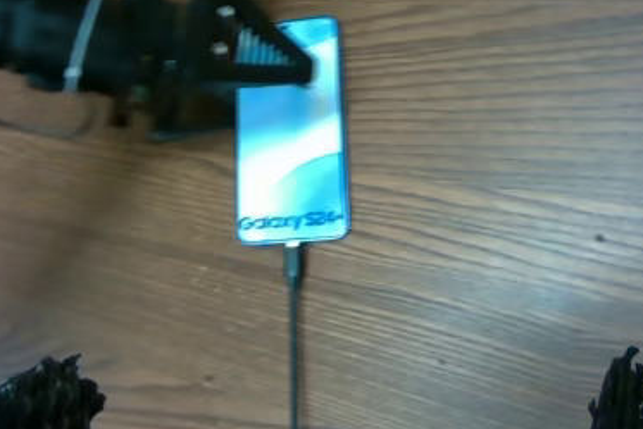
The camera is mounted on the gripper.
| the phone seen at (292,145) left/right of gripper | Left. |
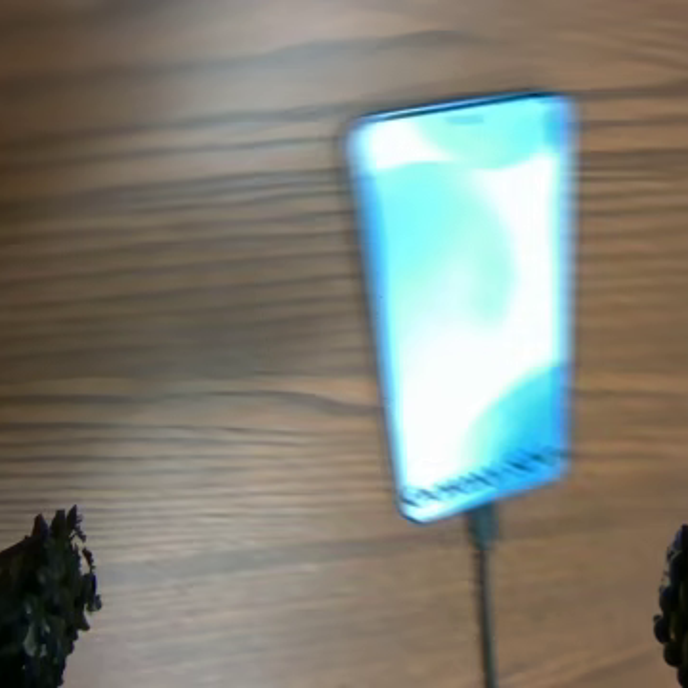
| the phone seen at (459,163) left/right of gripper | Right. |
